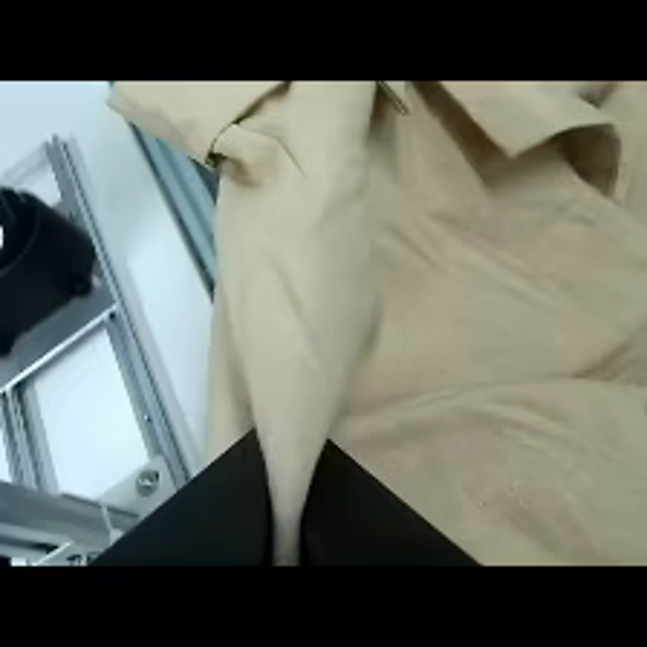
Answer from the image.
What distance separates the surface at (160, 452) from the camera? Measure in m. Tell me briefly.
In this image, the depth of the surface at (160, 452) is roughly 0.540 meters.

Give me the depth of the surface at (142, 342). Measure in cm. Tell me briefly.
The distance from the camera to the surface at (142, 342) is 59.9 centimeters.

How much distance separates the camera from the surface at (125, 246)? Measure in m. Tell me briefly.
The z-distance from the camera to the surface at (125, 246) is 0.668 meters.

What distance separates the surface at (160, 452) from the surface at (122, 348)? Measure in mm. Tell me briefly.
Measured point to point, the surface at (160, 452) and the surface at (122, 348) are 119 millimeters apart.

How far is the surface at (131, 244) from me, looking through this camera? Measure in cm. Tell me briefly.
In camera coordinates, the surface at (131, 244) has a depth of 66.7 centimeters.

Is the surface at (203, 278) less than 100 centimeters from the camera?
yes

